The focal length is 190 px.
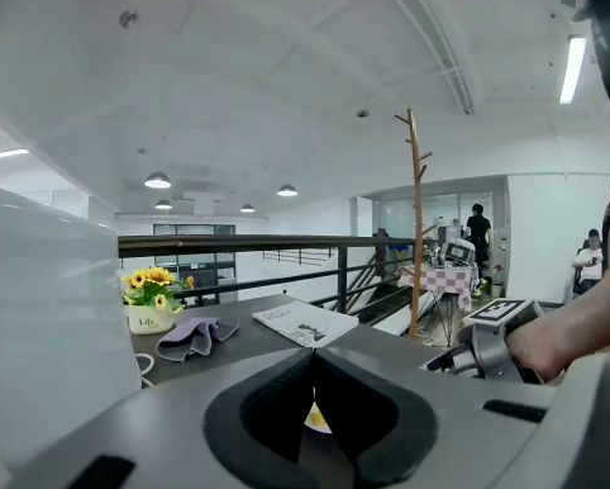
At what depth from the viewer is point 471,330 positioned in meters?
0.151

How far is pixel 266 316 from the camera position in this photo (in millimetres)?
555

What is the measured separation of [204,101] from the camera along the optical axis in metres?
2.742

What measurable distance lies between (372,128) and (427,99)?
133.0 cm

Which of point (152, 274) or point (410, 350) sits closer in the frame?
point (410, 350)

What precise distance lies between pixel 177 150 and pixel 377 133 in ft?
14.964

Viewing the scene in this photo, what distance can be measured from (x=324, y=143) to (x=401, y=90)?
87.28 inches

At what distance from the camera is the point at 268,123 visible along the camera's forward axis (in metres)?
3.645

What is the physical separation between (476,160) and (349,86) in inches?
99.96

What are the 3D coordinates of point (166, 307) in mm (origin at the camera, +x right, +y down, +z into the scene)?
(-371, 162, 435)

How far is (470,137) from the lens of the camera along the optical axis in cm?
261.0

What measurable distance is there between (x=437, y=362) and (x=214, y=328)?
0.420 meters

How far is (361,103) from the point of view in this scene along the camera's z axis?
3.066m

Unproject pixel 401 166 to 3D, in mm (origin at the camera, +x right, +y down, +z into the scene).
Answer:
(2014, -1663, 3658)

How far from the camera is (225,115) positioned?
321.4 centimetres

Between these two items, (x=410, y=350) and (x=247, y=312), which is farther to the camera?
(x=247, y=312)

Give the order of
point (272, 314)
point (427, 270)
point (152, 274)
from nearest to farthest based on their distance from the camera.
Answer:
point (152, 274) < point (272, 314) < point (427, 270)

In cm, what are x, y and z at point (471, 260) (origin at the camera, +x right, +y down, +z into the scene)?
(166.9, 13.5, 156.0)

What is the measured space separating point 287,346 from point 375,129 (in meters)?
4.737

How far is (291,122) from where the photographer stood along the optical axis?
12.047ft

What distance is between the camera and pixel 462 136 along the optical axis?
8.887 feet

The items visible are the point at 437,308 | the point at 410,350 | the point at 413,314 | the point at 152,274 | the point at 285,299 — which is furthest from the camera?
the point at 437,308
